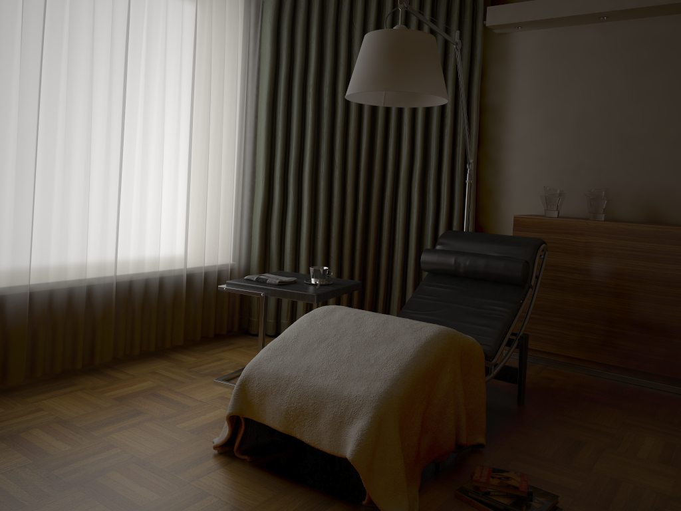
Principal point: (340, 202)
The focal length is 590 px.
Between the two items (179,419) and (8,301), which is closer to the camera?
(179,419)

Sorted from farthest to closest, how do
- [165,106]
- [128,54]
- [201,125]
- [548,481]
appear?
1. [201,125]
2. [165,106]
3. [128,54]
4. [548,481]

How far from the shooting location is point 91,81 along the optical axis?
2.90m

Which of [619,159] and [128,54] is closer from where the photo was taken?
[128,54]

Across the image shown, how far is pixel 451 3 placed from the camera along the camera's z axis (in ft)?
13.3

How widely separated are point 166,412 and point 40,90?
159 cm

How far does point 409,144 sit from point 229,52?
1.33 metres

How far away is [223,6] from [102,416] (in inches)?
94.9

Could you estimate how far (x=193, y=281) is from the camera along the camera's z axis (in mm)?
3567

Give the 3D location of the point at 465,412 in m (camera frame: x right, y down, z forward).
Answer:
(0.49, 0.82, 2.30)

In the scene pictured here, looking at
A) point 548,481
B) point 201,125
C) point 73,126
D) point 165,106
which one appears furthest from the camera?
point 201,125

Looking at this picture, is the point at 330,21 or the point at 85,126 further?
the point at 330,21

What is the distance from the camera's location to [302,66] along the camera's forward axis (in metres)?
3.83

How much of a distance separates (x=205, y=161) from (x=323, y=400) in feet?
6.57

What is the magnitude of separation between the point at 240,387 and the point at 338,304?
6.36 feet

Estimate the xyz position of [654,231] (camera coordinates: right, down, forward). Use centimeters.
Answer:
(173, 16, 323)

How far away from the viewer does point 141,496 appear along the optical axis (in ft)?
6.15

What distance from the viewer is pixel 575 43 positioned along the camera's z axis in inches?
153

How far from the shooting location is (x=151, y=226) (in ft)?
10.8

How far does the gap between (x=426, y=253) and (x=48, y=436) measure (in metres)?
1.95

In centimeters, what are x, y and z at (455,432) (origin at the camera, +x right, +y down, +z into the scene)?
(42, 83, 213)

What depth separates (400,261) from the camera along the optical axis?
4053mm

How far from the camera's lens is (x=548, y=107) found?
13.1 feet
